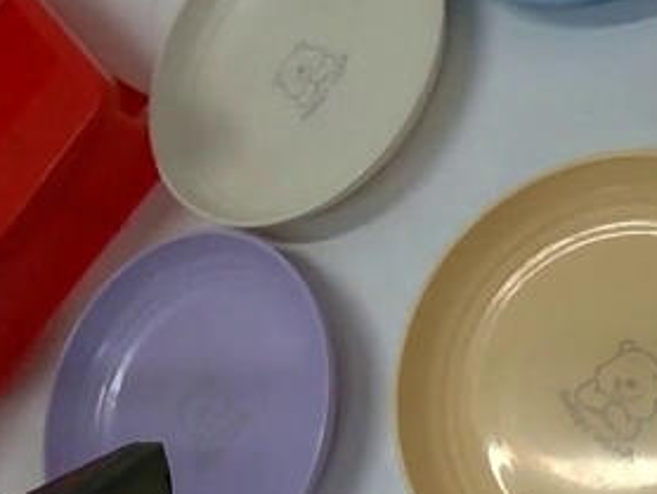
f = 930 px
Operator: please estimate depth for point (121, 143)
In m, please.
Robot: 0.556 metres.
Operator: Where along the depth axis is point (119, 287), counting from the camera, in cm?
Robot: 55.7 centimetres.
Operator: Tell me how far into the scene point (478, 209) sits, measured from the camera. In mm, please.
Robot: 454 millimetres.
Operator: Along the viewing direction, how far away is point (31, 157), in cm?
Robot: 67.2 centimetres.
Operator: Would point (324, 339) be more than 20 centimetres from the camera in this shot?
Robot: Yes.
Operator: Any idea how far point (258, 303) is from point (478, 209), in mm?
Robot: 136 millimetres.
